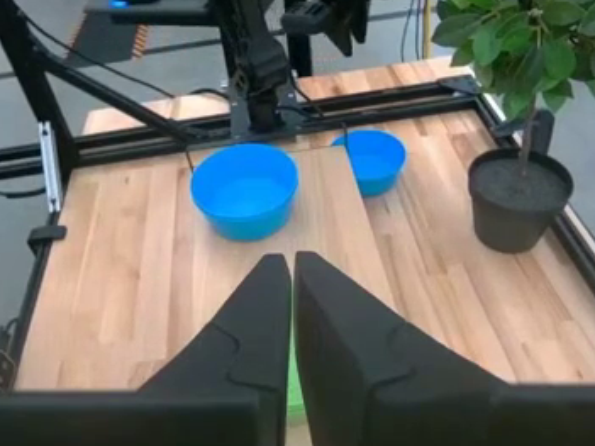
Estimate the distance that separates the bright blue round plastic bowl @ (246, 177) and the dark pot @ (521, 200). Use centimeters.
Roughly 34.0 centimeters in a straight line.
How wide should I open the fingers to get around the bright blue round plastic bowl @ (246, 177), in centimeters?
Best guess: 11.4 centimeters.
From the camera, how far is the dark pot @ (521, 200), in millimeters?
Depth: 673 millimeters.
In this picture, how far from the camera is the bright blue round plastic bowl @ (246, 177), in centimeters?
It's roughly 64.5 centimeters from the lens.
